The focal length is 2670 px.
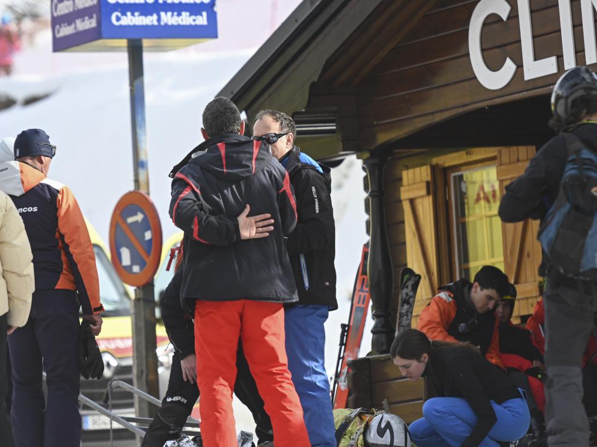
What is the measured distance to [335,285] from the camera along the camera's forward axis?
14.2 meters

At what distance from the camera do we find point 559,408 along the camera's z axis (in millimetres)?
10810

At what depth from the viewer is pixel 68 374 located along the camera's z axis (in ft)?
48.3

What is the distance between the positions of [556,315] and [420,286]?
13106mm

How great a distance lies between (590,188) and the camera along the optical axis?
35.1 feet

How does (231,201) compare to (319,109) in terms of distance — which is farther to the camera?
(319,109)

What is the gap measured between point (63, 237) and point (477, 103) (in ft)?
14.0

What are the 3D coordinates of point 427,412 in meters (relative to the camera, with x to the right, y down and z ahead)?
(0.79, 1.16, 16.42)

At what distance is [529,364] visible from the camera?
1799 cm

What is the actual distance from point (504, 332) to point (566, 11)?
255 centimetres

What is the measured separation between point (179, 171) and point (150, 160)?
209 feet

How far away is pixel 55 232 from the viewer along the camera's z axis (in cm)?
1501

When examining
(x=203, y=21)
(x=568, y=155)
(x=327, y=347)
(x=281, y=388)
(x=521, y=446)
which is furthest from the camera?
(x=327, y=347)

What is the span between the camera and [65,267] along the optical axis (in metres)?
15.0

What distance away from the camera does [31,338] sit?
14942 mm

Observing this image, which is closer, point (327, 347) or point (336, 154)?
point (336, 154)

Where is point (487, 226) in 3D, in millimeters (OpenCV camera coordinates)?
(1649, 23, 23341)

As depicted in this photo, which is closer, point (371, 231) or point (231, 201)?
point (231, 201)

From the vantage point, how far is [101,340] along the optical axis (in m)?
25.0

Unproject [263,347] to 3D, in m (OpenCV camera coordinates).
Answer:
(-0.17, 0.62, 13.32)

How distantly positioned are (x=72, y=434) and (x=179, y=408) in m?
1.08

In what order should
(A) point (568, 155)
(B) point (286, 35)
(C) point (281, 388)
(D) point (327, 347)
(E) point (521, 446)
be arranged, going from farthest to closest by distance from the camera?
(D) point (327, 347) > (B) point (286, 35) > (E) point (521, 446) > (C) point (281, 388) > (A) point (568, 155)

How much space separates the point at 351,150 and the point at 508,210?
10075 mm
